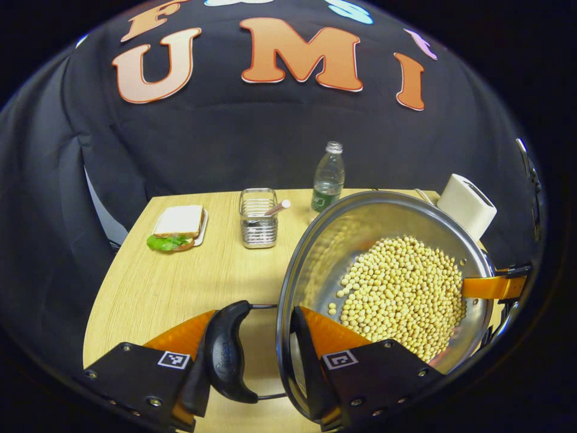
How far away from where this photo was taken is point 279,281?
34.9 centimetres

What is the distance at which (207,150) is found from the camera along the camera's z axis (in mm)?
523

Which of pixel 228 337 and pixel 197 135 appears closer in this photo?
pixel 228 337

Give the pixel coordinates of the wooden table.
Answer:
[158, 282]

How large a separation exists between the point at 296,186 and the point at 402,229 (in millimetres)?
479

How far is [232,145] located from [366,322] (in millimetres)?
575

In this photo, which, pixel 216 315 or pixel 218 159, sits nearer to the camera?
pixel 216 315

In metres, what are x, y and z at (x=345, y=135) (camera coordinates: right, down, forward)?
(0.190, -0.283, 0.537)

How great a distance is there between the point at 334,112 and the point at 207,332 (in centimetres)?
60.4

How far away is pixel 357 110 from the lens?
0.47 meters

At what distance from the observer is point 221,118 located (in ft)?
1.50

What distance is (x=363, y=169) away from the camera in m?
0.64

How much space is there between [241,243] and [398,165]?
0.64 meters

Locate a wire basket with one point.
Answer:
(258,217)

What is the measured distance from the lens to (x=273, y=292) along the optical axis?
0.33 meters

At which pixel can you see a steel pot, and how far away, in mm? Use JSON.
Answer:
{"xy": [332, 253], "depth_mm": 196}

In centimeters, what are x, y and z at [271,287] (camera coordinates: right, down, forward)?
(-2.8, 15.0, 33.3)

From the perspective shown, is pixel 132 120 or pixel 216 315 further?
pixel 132 120

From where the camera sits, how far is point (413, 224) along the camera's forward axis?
0.22 meters

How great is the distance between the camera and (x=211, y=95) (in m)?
0.39

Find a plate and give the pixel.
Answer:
(200, 236)
